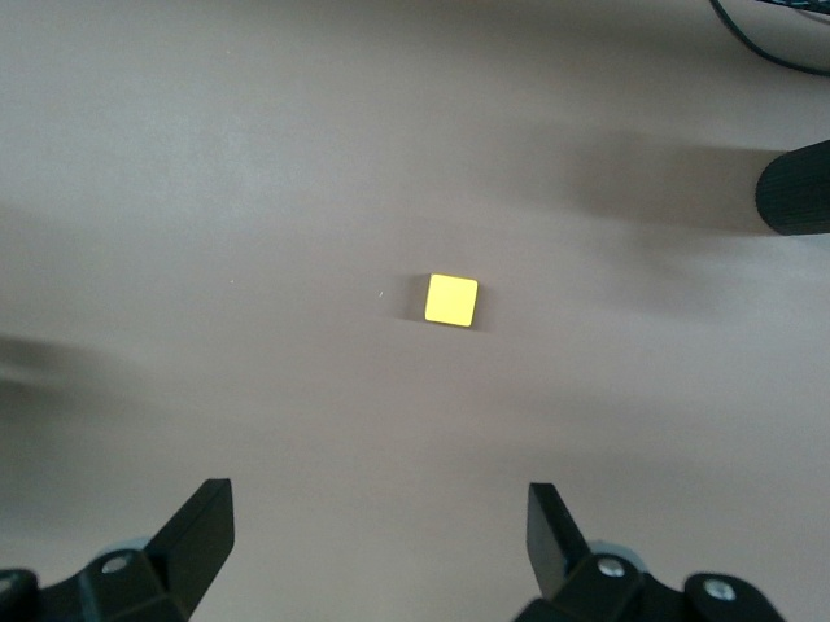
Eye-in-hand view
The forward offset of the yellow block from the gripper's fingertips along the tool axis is 379 millimetres.
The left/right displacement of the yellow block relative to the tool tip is 49 millimetres right.
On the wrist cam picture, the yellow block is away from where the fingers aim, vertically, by 33 millimetres up.
